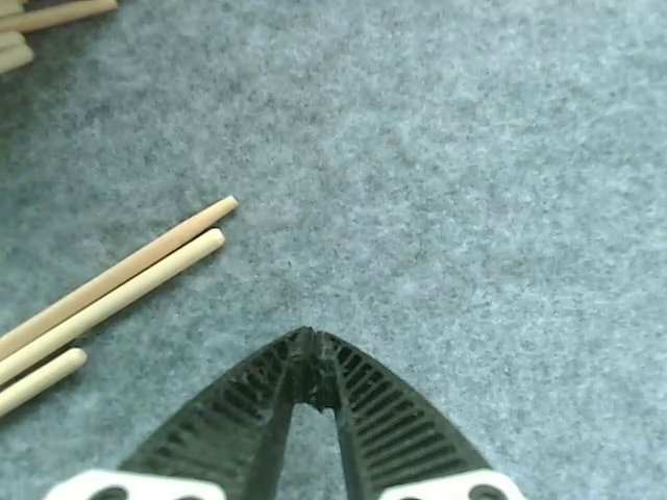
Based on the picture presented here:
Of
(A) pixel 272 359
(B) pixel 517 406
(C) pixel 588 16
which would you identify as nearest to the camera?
(A) pixel 272 359

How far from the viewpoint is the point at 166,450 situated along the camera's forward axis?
0.078 meters

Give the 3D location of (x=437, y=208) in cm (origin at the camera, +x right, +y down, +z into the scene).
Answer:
(2.8, -1.3, 14.4)

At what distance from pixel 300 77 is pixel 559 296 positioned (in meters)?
0.105

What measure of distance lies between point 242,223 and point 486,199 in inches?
2.96

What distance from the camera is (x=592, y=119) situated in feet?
0.486

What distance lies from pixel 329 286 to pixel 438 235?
0.119ft

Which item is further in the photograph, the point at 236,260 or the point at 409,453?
the point at 236,260

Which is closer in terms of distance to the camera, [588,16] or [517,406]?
[517,406]

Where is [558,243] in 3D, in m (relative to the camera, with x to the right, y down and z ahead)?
(0.064, -0.002, 0.142)

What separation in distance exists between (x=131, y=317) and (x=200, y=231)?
32 millimetres

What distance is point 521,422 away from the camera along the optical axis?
0.133m

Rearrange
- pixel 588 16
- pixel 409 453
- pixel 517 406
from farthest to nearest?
pixel 588 16, pixel 517 406, pixel 409 453

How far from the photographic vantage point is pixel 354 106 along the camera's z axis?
150 millimetres

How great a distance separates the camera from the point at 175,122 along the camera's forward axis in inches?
5.89

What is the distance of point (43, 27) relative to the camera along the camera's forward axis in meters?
0.153

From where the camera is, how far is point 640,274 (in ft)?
0.460

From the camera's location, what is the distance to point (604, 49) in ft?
0.499

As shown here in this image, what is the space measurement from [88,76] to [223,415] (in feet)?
0.407

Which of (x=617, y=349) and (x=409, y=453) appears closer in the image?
(x=409, y=453)

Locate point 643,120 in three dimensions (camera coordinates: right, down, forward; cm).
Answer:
(9.4, -4.1, 14.8)

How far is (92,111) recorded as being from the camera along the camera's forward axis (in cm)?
15.0

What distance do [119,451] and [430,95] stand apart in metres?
0.141
